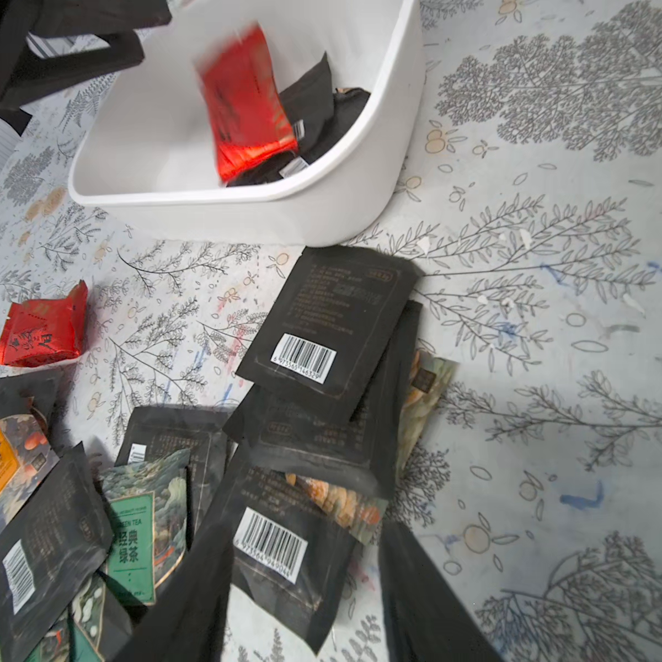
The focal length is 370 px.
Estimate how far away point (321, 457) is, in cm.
16.5
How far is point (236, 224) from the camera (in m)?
0.215
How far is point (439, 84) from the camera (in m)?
0.229
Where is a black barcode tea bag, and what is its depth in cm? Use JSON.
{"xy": [273, 550], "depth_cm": 16.5}
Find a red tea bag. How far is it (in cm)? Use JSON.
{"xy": [245, 109], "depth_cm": 26.4}
